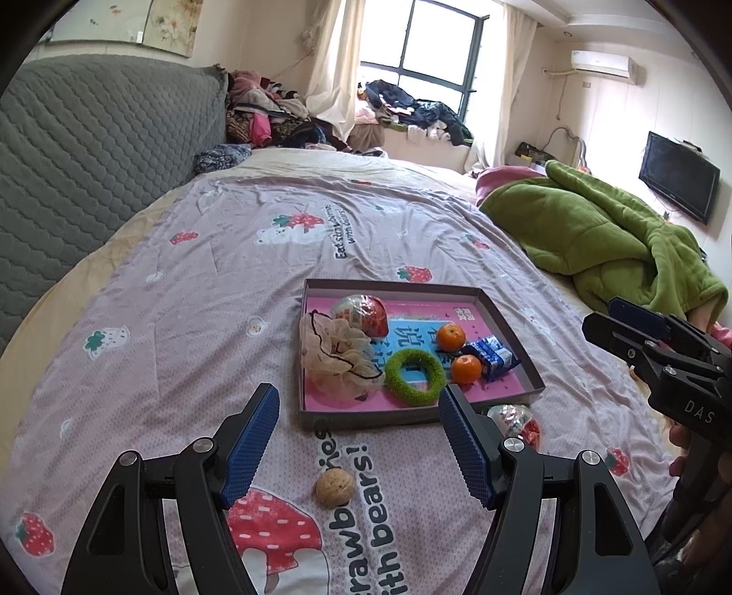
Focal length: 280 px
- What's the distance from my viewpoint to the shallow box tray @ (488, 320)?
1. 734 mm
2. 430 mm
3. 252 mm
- 2
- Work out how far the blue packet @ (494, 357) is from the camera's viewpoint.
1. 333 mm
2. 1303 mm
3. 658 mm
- 1
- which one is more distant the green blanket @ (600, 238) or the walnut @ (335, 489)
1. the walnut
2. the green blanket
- 2
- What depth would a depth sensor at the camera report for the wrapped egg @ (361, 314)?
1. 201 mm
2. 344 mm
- 2
